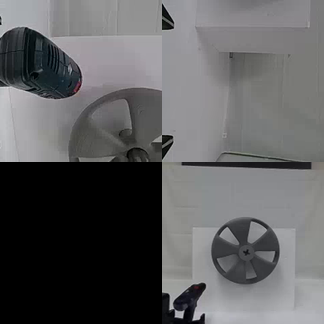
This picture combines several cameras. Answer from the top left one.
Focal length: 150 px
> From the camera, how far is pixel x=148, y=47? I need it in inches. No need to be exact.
13
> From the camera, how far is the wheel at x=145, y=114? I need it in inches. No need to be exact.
11
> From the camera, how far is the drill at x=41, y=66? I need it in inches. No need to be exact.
4
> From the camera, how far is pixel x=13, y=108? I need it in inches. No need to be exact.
14
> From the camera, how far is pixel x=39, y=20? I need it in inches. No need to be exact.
26
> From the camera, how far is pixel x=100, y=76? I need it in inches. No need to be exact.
14
